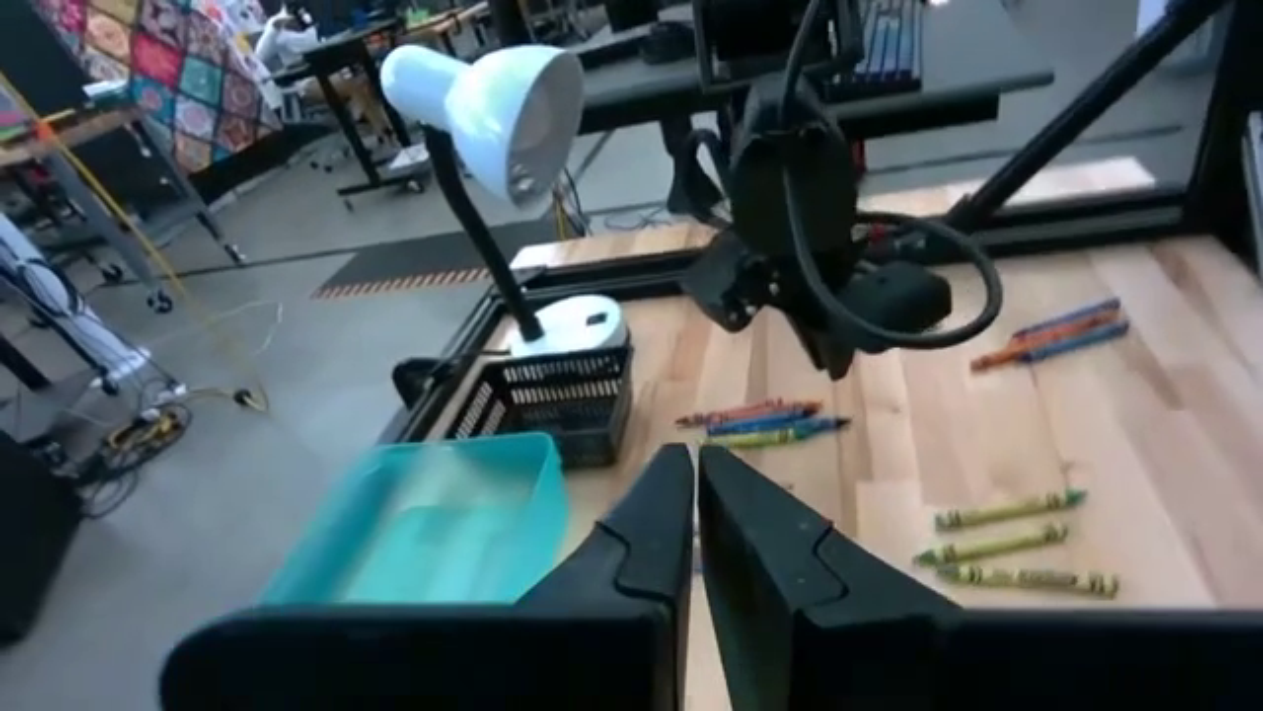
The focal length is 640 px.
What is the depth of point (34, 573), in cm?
197.1
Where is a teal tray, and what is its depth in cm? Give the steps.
Pixel: (427, 516)
Edges: (312, 520), (564, 517)
Apparent span = √((564 − 312)² + (520 − 517)²) = 252 px
Physical span ≈ 19.8 cm
Distance from the camera = focal length × physical span ÷ apparent span = 640 × 19.8 ÷ 252 = 50.3 cm
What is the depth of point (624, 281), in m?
0.755
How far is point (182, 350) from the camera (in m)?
3.203
